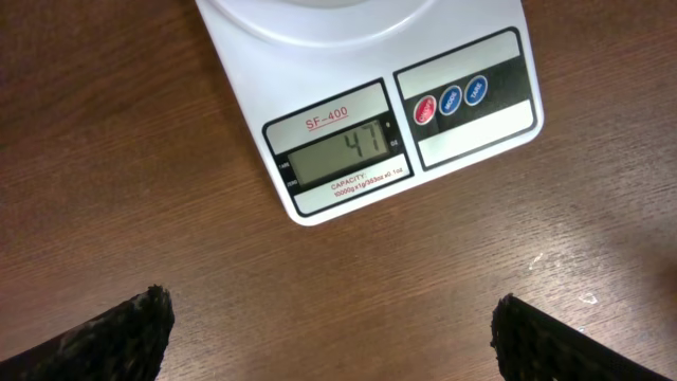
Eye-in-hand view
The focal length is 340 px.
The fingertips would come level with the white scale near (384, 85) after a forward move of 11.4 centimetres.
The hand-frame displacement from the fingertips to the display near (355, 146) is 1.0 centimetres to the right, 1.2 centimetres up and 10.7 centimetres forward.
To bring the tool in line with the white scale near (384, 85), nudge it right.
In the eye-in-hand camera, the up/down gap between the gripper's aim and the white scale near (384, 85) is 4.3 centimetres up.
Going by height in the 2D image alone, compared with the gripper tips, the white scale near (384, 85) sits higher.
